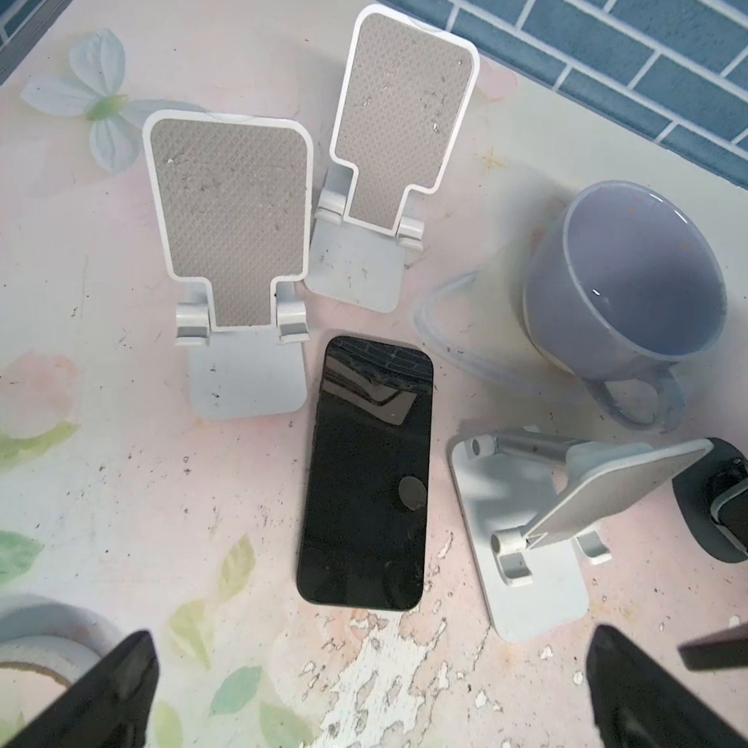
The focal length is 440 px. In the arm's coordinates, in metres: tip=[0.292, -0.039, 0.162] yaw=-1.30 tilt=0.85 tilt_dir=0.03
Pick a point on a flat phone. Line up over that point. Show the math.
Flat phone: pixel (363, 474)
Going straight down, the gripper lands at: (287, 599)
Error right in the image ≈ 0.040 m
Error up in the image ≈ 0.063 m
Image right, in the arm's axes = (cos(yaw), sin(yaw)) = (cos(-1.30), sin(-1.30)) = (0.267, -0.964)
Image up, in the arm's axes = (-sin(yaw), cos(yaw)) = (0.964, 0.267)
Move = error right * image right + error up * image up = 0.040 * (0.267, -0.964) + 0.063 * (0.964, 0.267) = (0.071, -0.022) m
Goal = tip + move = (0.292, -0.039) + (0.071, -0.022) = (0.363, -0.061) m
Length of the move = sqrt(0.071^2 + (-0.022)^2) = 0.074 m
Lined up before the move (within 0.02 m)? 0.074 >= 0.02, so no
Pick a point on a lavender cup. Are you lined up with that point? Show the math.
Lavender cup: pixel (620, 286)
Going straight down, the gripper lands at: (287, 599)
Error right in the image ≈ 0.232 m
Error up in the image ≈ 0.198 m
Image right, in the arm's axes = (cos(yaw), sin(yaw)) = (cos(-1.30), sin(-1.30)) = (0.267, -0.964)
Image up, in the arm's axes = (-sin(yaw), cos(yaw)) = (0.964, 0.267)
Move = error right * image right + error up * image up = 0.232 * (0.267, -0.964) + 0.198 * (0.964, 0.267) = (0.253, -0.171) m
Goal = tip + move = (0.292, -0.039) + (0.253, -0.171) = (0.545, -0.210) m
Length of the move = sqrt(0.253^2 + (-0.171)^2) = 0.305 m
Lined up (within 0.02 m)? 0.305 >= 0.02, so no
